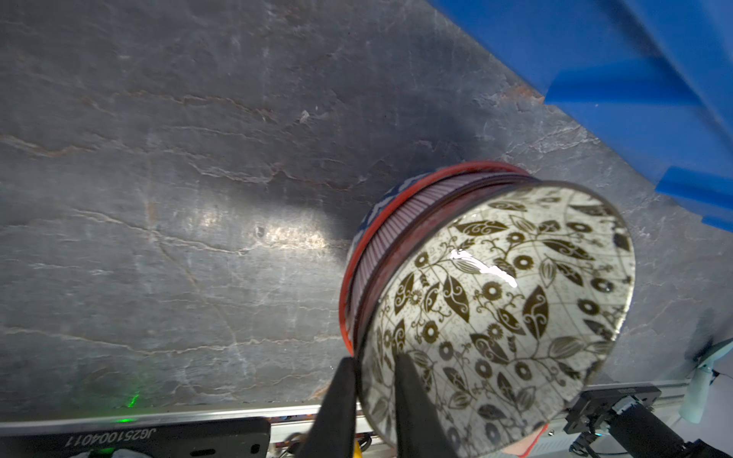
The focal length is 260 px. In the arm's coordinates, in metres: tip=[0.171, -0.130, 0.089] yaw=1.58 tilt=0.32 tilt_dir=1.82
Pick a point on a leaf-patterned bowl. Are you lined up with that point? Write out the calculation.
Leaf-patterned bowl: pixel (500, 298)
Where the gripper would land: (354, 332)
Gap right in the picture ≈ 0.086 m
Gap up in the picture ≈ -0.007 m, ignoring height (the point only appears above the landing spot because of the viewpoint)
Picture right, in the arm's axes = (cos(yaw), sin(yaw)) = (cos(1.58), sin(1.58)) = (-0.009, 1.000)
Picture up, in the arm's axes = (-sin(yaw), cos(yaw)) = (-1.000, -0.009)
Move = gap right × picture right + gap up × picture up = 0.086 × (-0.009, 1.000) + (-0.007) × (-1.000, -0.009) = (0.006, 0.086) m
Target = tip + move = (0.171, -0.130) + (0.006, 0.086) = (0.177, -0.044) m
Distance to move = √(0.006² + 0.086²) = 0.086 m
Lined up (within 0.02 m)? 0.086 ≥ 0.02, so no
